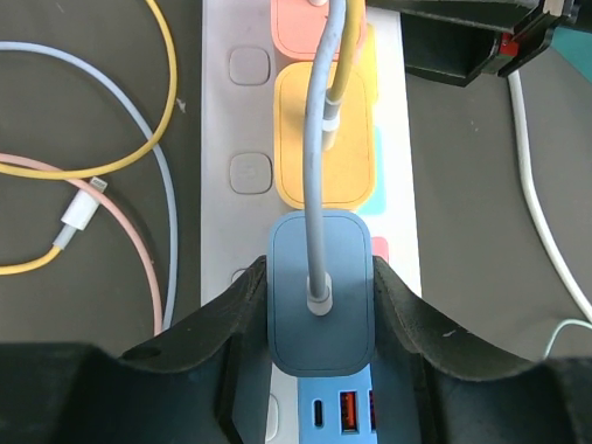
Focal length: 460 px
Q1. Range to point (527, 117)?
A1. approx. 31 centimeters

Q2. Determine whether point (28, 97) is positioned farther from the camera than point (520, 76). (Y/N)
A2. N

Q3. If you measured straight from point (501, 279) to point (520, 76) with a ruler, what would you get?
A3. approx. 14 centimeters

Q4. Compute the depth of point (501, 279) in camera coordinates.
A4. approx. 28 centimeters

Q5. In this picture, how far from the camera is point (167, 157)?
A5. approx. 20 centimeters

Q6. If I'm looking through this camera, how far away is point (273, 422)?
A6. approx. 15 centimeters

